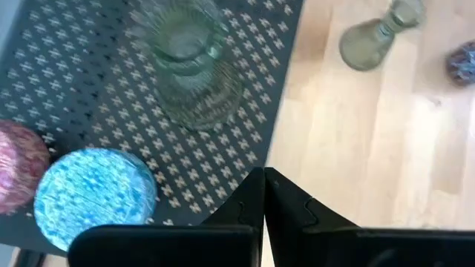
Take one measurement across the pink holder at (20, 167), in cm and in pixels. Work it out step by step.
Actual size ≈ 5.0 cm
Opposite edges: (25, 127), (25, 203)
Size in the image = 203 − 127 = 76 px
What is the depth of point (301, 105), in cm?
34.2
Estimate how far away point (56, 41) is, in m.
0.188
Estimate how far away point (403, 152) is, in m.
0.344
